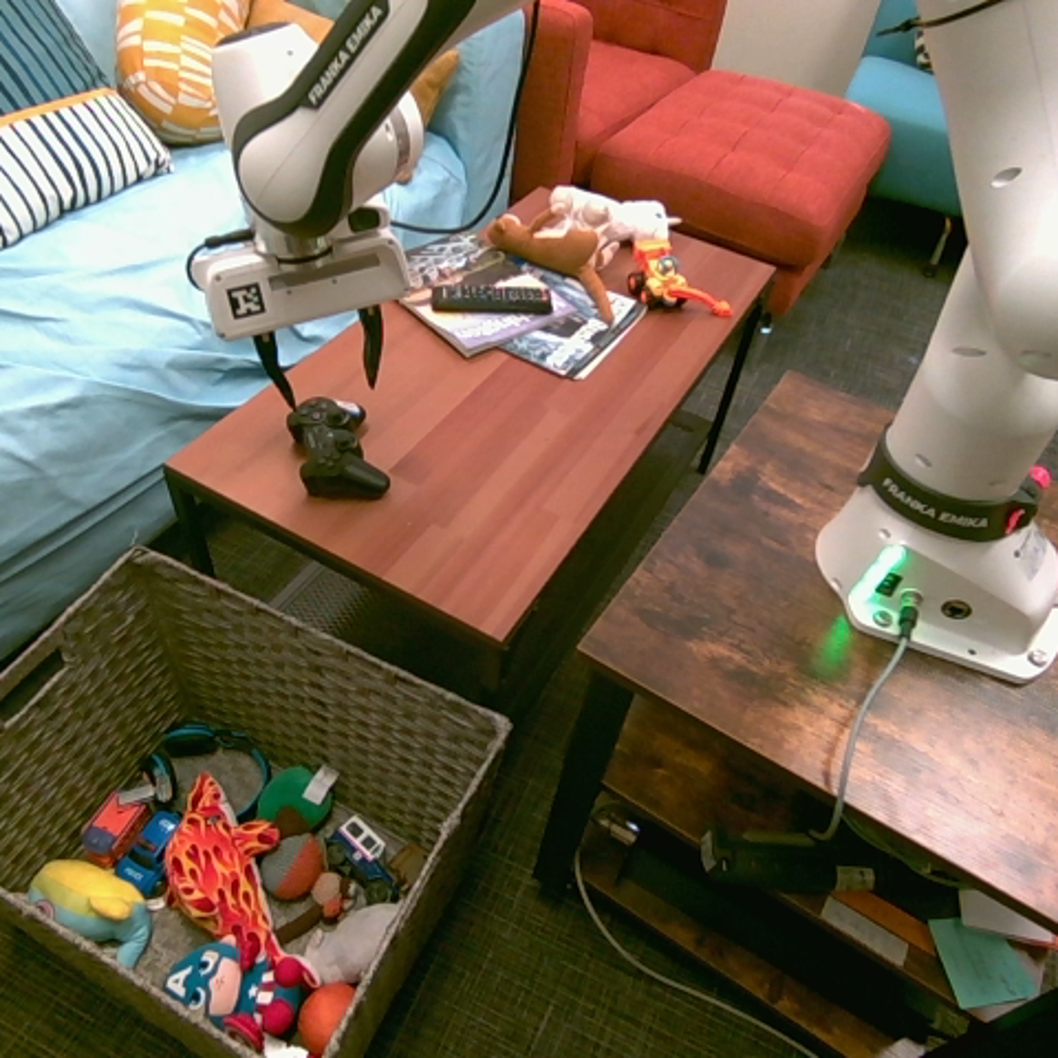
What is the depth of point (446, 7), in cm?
55.5
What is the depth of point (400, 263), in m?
0.861
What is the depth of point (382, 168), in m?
0.699
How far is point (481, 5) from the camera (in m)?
0.566
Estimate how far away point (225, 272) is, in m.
0.804
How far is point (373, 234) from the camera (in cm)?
83.1
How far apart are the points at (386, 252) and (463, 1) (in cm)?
31.5
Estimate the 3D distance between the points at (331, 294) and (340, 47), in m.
0.294
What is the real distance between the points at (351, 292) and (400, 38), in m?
0.316
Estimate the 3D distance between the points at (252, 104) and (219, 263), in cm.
14.8
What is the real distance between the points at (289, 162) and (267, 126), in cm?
2.9
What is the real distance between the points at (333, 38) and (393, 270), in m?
0.290
